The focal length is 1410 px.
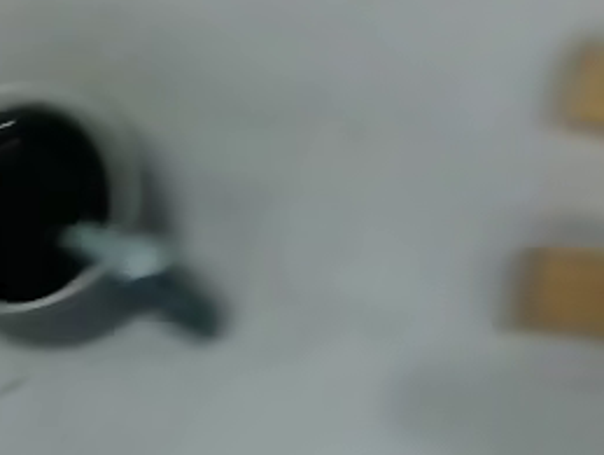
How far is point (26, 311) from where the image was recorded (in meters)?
0.488

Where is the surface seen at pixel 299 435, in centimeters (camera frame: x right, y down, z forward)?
(-0.1, 8.2, 56.0)

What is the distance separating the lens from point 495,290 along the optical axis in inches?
22.34

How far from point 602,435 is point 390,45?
0.175m

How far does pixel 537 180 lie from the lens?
0.574 m

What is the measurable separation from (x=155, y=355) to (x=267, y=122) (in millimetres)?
105

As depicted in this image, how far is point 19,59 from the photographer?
0.588m

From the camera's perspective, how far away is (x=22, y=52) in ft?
1.932

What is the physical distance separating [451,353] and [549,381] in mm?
39

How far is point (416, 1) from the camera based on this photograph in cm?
58.7

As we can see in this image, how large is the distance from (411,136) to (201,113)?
0.085 metres

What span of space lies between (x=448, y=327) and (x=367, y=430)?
0.052 meters

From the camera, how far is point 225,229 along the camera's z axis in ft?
1.884

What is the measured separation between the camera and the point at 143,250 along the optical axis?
49.7 cm

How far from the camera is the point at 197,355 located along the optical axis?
566mm

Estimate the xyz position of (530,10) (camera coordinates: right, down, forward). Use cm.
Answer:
(8.9, -8.5, 58.5)

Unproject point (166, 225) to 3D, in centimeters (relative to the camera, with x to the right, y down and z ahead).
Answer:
(-5.5, -0.1, 57.5)

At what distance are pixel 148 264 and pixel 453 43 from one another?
6.51 inches
